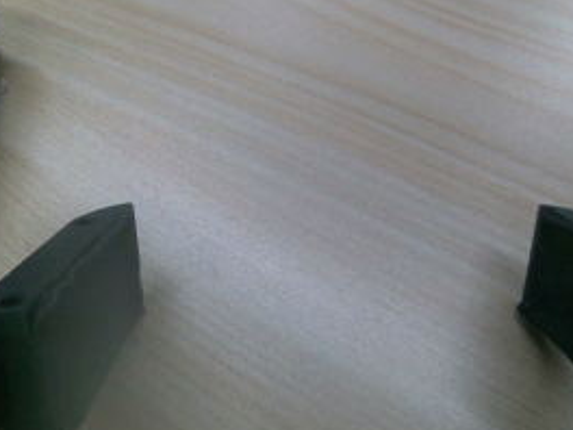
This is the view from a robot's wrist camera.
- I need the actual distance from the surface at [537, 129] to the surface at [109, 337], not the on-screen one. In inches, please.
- 4.4 inches.
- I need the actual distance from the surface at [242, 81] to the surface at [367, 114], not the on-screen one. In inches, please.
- 1.4 inches.
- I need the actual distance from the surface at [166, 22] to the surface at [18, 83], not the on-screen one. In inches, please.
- 1.8 inches.
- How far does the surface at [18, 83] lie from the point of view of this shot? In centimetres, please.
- 13.3 centimetres.
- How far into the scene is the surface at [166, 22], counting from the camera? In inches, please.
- 5.6 inches.
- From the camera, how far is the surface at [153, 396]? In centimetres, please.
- 9.7 centimetres.
